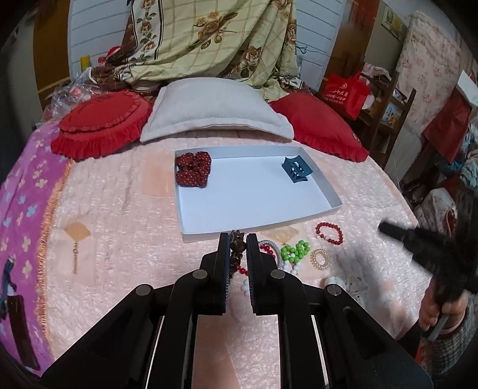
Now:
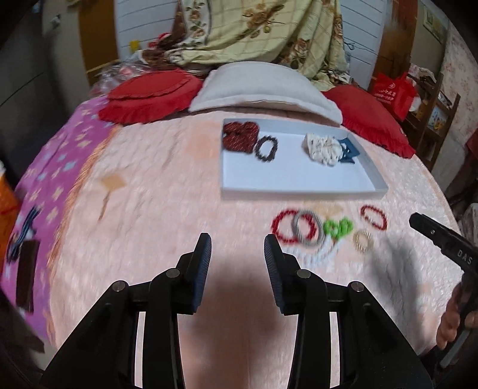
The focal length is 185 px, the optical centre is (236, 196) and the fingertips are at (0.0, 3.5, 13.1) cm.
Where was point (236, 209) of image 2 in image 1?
[198, 251]
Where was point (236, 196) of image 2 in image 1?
[196, 238]
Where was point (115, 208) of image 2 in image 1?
[86, 259]
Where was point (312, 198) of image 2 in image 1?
[268, 227]
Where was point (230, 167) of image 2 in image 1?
[187, 204]
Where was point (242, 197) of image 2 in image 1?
[202, 238]
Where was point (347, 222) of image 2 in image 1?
[304, 244]
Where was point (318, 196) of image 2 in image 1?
[274, 225]
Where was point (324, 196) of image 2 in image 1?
[279, 223]
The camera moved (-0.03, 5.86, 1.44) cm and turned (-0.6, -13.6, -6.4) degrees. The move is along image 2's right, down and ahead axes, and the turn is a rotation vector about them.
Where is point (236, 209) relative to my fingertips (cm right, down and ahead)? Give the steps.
In image 1: (198, 251)
Lens distortion: small
Corrected for the turn = (198, 251) rotated by (0.6, 13.6, 6.4) degrees = (237, 246)
Parallax in y = 246 − 209 = 37 px
Pixels from centre = 246 − 196 = 50 px
Depth = (focal length × move down − pixels from centre × move ahead) ÷ parallax = (185 × 5.86 − 50 × 1.44) ÷ 37 = (1084.1 − 72) ÷ 37 = 1012.1 ÷ 37 = 27.4 cm
Right of the camera = (x − centre x) × depth ÷ focal length = (236 − 236) × 27.4 ÷ 185 = 0.0 cm
Down from the camera = (y − centre y) × depth ÷ focal length = (209 − 196) × 27.4 ÷ 185 = 1.9 cm
Offset = (right, down, depth) − fingertips = (0.0, 1.9, 27.4) − (0.0, 3.5, 13.1) = (0.0, -1.6, 14.3) cm
Between the fingers? no
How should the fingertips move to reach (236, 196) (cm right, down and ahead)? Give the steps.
In image 1: (196, 238)
Lens distortion: small
Corrected for the turn = (196, 238) rotated by (0.6, 13.6, 6.4) degrees = (236, 233)
Parallax in y = 233 − 196 = 37 px
Pixels from centre = 233 − 196 = 37 px
Depth = (focal length × move down − pixels from centre × move ahead) ÷ parallax = (185 × 5.86 − 37 × 1.44) ÷ 37 = (1084.1 − 53.28) ÷ 37 = 1030.82 ÷ 37 = 27.9 cm
Right of the camera = (x − centre x) × depth ÷ focal length = (236 − 236) × 27.9 ÷ 185 = 0.0 cm
Down from the camera = (y − centre y) × depth ÷ focal length = (196 − 196) × 27.9 ÷ 185 = 0.0 cm
Offset = (right, down, depth) − fingertips = (0.0, 0.0, 27.9) − (0.0, 3.5, 13.1) = (0.0, -3.5, 14.8) cm
Between the fingers? no
